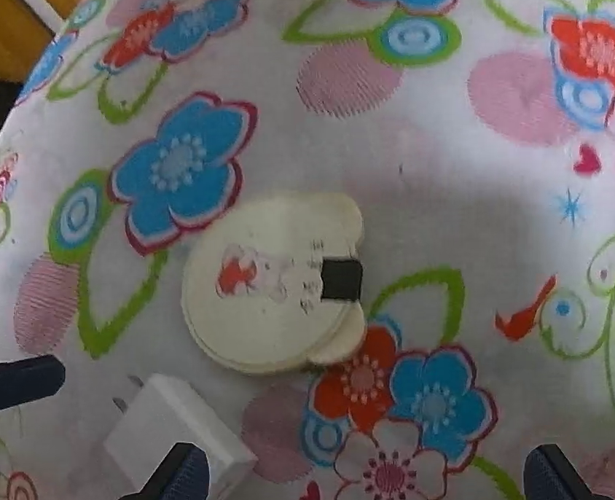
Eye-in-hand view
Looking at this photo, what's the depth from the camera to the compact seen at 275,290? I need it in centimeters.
17.1 cm.
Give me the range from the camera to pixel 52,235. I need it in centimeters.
23.3 cm.
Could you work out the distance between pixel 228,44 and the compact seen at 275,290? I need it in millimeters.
170 mm.
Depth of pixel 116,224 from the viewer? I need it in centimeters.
21.9 cm.
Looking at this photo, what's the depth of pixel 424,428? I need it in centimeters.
14.5 cm.
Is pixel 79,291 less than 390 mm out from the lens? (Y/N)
Y.
